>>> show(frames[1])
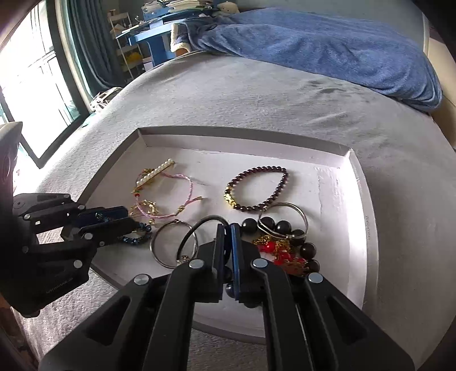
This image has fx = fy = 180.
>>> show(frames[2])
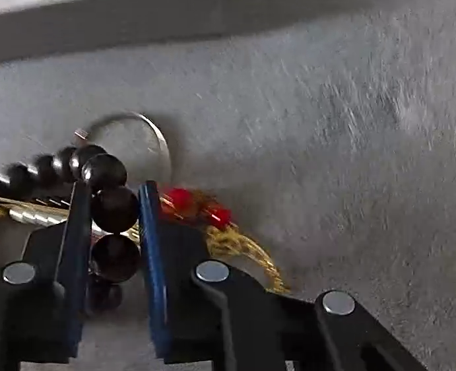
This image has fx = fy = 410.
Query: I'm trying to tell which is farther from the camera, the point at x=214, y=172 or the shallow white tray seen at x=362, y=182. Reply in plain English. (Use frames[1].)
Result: The point at x=214, y=172 is the farther one.
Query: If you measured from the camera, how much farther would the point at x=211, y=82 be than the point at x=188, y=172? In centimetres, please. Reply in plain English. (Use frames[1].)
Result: 20.4cm more distance.
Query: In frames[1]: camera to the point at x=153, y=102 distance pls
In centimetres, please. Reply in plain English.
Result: That's 37.3cm.
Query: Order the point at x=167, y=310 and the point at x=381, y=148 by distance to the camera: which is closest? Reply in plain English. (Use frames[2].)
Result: The point at x=167, y=310 is in front.
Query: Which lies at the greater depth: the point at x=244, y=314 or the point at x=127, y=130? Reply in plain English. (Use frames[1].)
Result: The point at x=127, y=130 is farther.
